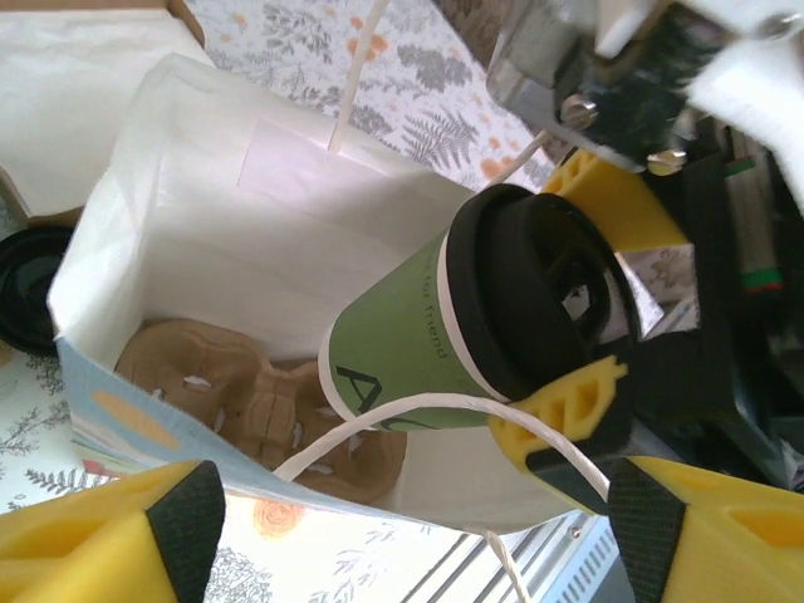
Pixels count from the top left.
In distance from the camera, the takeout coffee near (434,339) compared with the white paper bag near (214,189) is closer.
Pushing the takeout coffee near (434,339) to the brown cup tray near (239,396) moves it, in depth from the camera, farther
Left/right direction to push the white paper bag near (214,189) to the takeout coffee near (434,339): right.
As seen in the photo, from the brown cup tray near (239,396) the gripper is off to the right.
